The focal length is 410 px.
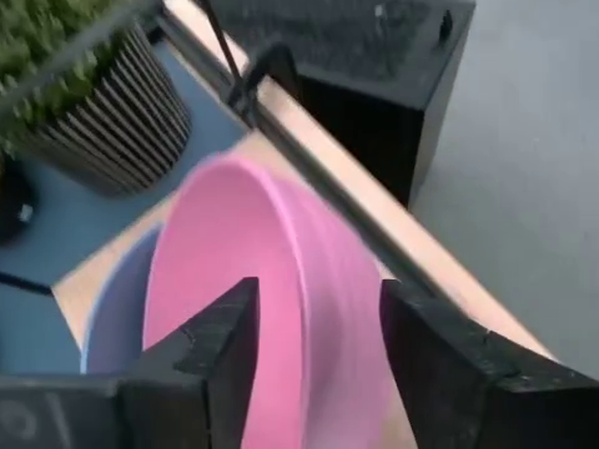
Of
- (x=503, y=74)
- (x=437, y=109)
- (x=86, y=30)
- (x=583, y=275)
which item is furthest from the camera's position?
(x=503, y=74)

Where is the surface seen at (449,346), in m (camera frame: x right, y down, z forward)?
(0.026, 0.021, 0.070)

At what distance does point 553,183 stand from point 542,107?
249mm

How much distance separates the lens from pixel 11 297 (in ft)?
1.141

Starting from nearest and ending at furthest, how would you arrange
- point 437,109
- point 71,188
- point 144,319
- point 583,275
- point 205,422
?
point 205,422, point 144,319, point 71,188, point 437,109, point 583,275

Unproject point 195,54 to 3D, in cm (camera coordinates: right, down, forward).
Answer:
(-10.1, -16.5, 38.6)

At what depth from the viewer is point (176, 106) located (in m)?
0.341

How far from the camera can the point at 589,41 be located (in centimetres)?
127.5

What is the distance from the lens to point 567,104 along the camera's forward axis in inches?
47.60

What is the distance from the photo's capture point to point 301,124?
349mm

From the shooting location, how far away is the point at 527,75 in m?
1.264

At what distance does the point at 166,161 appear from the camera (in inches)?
13.95

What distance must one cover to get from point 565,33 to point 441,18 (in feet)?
2.954

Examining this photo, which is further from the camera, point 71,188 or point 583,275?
point 583,275

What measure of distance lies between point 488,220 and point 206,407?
46.74 inches

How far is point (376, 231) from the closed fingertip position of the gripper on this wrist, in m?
0.200

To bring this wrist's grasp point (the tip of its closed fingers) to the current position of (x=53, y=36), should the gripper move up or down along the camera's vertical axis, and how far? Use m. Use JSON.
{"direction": "up", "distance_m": 0.129}

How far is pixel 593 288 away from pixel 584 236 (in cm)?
13.7

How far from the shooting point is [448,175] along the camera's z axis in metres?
1.186

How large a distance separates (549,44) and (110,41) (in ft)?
4.748

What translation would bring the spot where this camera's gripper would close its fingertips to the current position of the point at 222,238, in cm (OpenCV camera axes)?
(-4.6, -1.2, 10.1)

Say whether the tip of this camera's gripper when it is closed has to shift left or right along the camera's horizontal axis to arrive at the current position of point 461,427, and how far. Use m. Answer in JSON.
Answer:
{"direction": "right", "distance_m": 0.022}

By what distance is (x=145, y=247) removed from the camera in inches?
8.87

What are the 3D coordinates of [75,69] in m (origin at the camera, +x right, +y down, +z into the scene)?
(-0.140, -0.097, 0.245)
